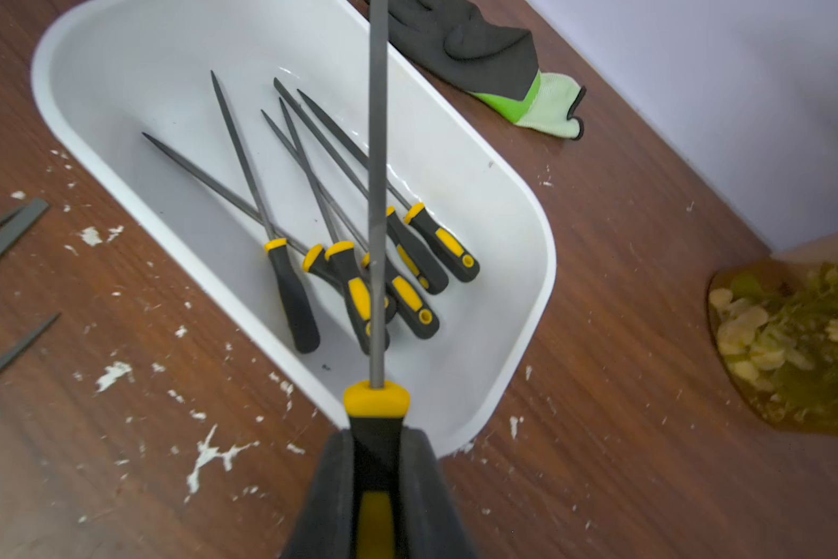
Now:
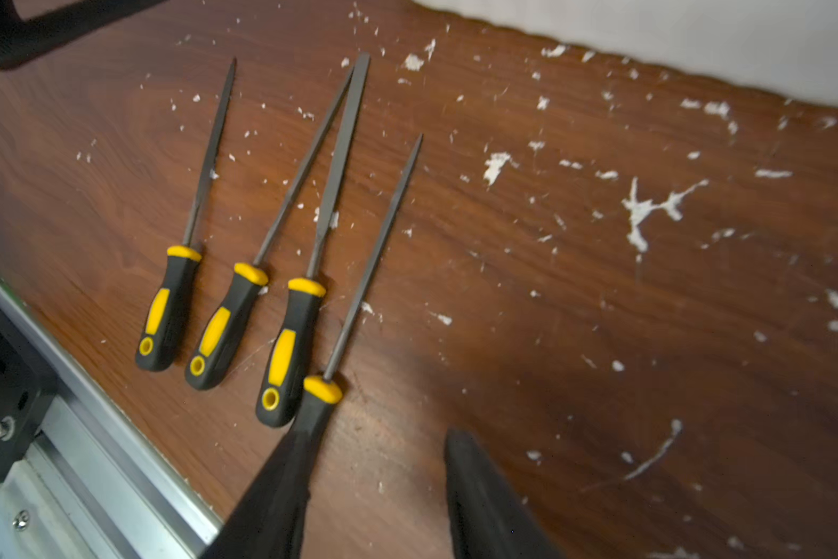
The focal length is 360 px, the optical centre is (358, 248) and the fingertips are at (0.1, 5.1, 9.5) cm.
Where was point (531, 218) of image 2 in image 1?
[119, 438]
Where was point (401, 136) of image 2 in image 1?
[36, 305]
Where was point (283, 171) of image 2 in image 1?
out of view
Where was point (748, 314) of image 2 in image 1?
out of view
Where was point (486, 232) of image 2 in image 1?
[69, 441]
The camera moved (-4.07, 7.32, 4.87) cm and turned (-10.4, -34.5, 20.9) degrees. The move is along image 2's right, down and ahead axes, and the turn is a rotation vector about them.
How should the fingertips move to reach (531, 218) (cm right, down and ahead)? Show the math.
Same point in image 1: (119, 438)
Lens distortion: small, but non-square pixels can throw off triangulation
Depth by eye ≈ 15.4 cm
Right of the camera = (x - centre x) · depth / focal length = (531 - 358) · 15.4 / 360 = 7.4 cm
Down from the camera = (y - centre y) · depth / focal length = (218 - 248) · 15.4 / 360 = -1.3 cm
Offset = (right, down, depth) - fingertips = (7.4, -1.3, 15.4) - (0.1, 5.1, 9.5) = (7.3, -6.4, 5.9) cm
Between the fingers? no
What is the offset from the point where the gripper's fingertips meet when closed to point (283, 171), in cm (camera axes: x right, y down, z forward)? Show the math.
Same point in image 1: out of view, so can't triangulate
Depth by eye ≈ 20.4 cm
Right of the camera ≈ -4.2 cm
Down from the camera ≈ -4.1 cm
Offset = (right, down, depth) - fingertips = (-4.2, -4.1, 20.4) - (0.1, 5.1, 9.5) = (-4.3, -9.2, 10.9) cm
Between the fingers? no
